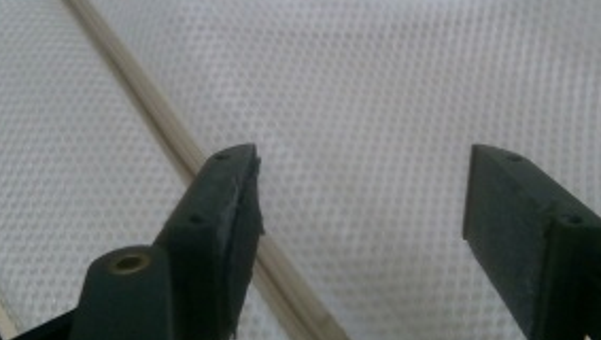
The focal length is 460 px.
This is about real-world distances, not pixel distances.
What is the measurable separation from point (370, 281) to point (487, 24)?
0.389 ft

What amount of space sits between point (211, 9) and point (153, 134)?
6.5cm

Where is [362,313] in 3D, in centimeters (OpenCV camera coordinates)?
(2.0, 4.6, 15.1)

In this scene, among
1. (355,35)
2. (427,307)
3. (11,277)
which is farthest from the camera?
(355,35)

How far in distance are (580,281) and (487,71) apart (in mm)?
133

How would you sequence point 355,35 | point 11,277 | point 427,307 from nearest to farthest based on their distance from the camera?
point 427,307, point 11,277, point 355,35

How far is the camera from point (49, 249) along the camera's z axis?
174mm

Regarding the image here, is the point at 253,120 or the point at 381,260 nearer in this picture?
the point at 381,260

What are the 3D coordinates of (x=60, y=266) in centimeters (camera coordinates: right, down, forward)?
(-8.6, 3.5, 17.1)

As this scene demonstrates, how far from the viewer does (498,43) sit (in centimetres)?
18.5

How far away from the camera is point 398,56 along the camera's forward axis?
19.0 centimetres

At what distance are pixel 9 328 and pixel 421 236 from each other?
14.7cm

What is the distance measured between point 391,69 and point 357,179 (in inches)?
2.07

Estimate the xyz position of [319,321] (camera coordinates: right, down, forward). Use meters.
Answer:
(0.006, 0.049, 0.152)

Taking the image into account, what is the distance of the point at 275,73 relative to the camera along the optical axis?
0.192 metres

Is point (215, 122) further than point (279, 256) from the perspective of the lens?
Yes

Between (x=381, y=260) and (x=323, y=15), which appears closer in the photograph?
(x=381, y=260)

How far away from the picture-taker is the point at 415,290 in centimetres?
14.9

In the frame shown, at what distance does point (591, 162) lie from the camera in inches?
6.33

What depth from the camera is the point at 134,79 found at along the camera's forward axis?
0.197m

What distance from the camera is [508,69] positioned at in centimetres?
18.0

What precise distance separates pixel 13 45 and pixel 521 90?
0.223 metres

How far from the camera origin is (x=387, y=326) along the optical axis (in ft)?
0.485
